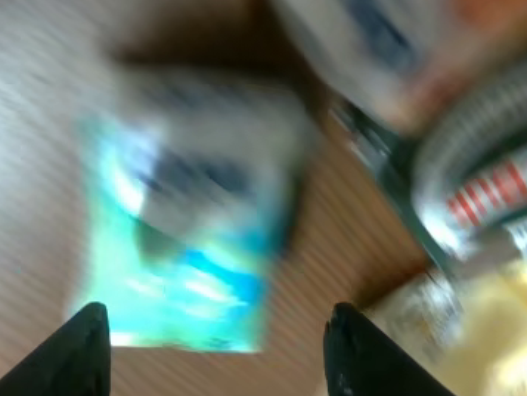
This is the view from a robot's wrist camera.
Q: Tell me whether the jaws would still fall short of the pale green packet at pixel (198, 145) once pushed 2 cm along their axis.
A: yep
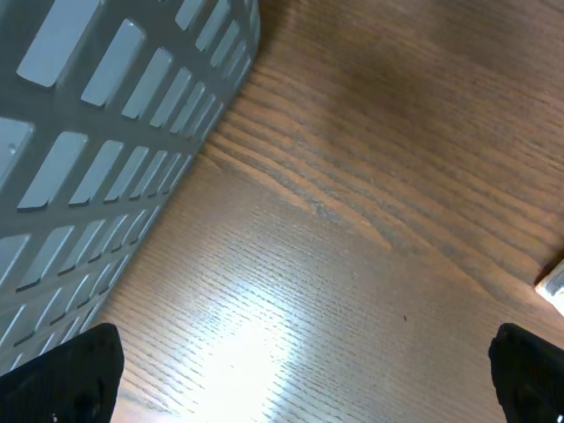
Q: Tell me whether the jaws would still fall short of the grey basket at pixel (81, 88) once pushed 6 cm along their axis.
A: nope
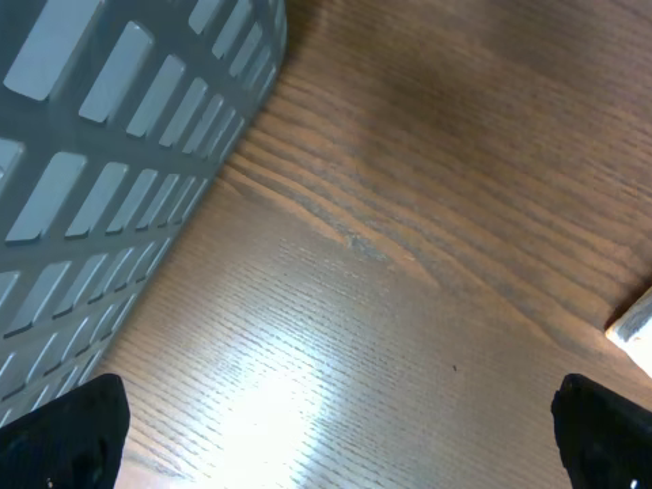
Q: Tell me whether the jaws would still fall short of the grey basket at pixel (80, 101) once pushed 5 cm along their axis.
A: nope
